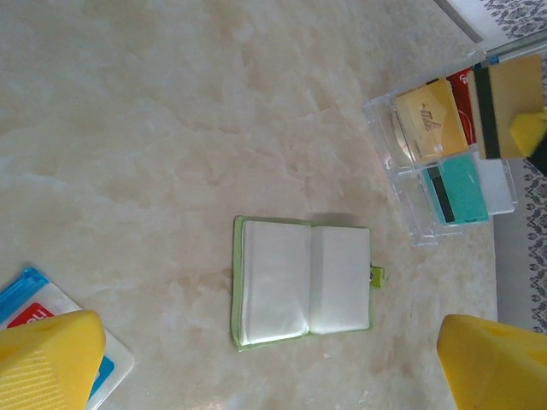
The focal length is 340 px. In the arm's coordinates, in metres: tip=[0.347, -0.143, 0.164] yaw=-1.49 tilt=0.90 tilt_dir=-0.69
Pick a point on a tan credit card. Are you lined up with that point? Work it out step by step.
Tan credit card: at (502, 94)
Where the gripper would land if lowered vertically: (110, 287)
Gap right in the picture ≈ 0.272 m
Gap up in the picture ≈ 0.162 m
Picture right, in the arm's axes = (cos(yaw), sin(yaw)) = (cos(-1.49), sin(-1.49)) = (0.081, -0.997)
Picture up, in the arm's axes = (-sin(yaw), cos(yaw)) = (0.997, 0.081)
Move = gap right × picture right + gap up × picture up = 0.272 × (0.081, -0.997) + 0.162 × (0.997, 0.081) = (0.184, -0.258) m
Target = tip + move = (0.347, -0.143) + (0.184, -0.258) = (0.531, -0.401) m
Length of the move = √(0.184² + (-0.258)²) = 0.317 m
Lined up (within 0.02 m)? 0.317 ≥ 0.02, so no
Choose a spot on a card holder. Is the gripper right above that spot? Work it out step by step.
Card holder: at (303, 282)
Where the gripper would land if lowered vertically: (110, 287)
Gap right in the picture ≈ 0.157 m
Gap up in the picture ≈ -0.004 m
Picture right, in the arm's axes = (cos(yaw), sin(yaw)) = (cos(-1.49), sin(-1.49)) = (0.081, -0.997)
Picture up, in the arm's axes = (-sin(yaw), cos(yaw)) = (0.997, 0.081)
Move = gap right × picture right + gap up × picture up = 0.157 × (0.081, -0.997) + (-0.004) × (0.997, 0.081) = (0.009, -0.157) m
Target = tip + move = (0.347, -0.143) + (0.009, -0.157) = (0.356, -0.300) m
Length of the move = √(0.009² + (-0.157)²) = 0.157 m
Lined up (within 0.02 m)? 0.157 ≥ 0.02, so no
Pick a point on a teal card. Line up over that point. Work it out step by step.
Teal card: at (466, 192)
Where the gripper would land if lowered vertically: (110, 287)
Gap right in the picture ≈ 0.383 m
Gap up in the picture ≈ 0.097 m
Picture right, in the arm's axes = (cos(yaw), sin(yaw)) = (cos(-1.49), sin(-1.49)) = (0.081, -0.997)
Picture up, in the arm's axes = (-sin(yaw), cos(yaw)) = (0.997, 0.081)
Move = gap right × picture right + gap up × picture up = 0.383 × (0.081, -0.997) + 0.097 × (0.997, 0.081) = (0.128, -0.374) m
Target = tip + move = (0.347, -0.143) + (0.128, -0.374) = (0.475, -0.517) m
Length of the move = √(0.128² + (-0.374)²) = 0.395 m
Already lined up (within 0.02 m)? 0.395 ≥ 0.02, so no
